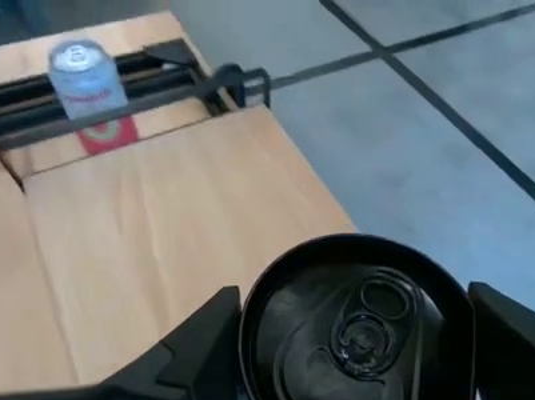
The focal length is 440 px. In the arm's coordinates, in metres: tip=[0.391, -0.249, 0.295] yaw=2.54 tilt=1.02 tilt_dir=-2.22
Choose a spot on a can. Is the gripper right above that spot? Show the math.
Can: at (82, 72)
Spot straight below the gripper: (350, 314)
Offset right in the image ≈ -0.226 m
Offset up in the image ≈ 0.342 m
Image right, in the arm's axes = (cos(yaw), sin(yaw)) = (cos(2.54), sin(2.54)) = (-0.824, 0.566)
Image up, in the arm's axes = (-sin(yaw), cos(yaw)) = (-0.566, -0.824)
Move = offset right × image right + offset up × image up = -0.226 × (-0.824, 0.566) + 0.342 × (-0.566, -0.824) = (-0.007, -0.410) m
Goal = tip + move = (0.391, -0.249) + (-0.007, -0.410) = (0.384, -0.659) m
Distance to move = √((-0.007)² + (-0.410)²) = 0.410 m
Lined up (within 0.02 m)? 0.410 ≥ 0.02, so no
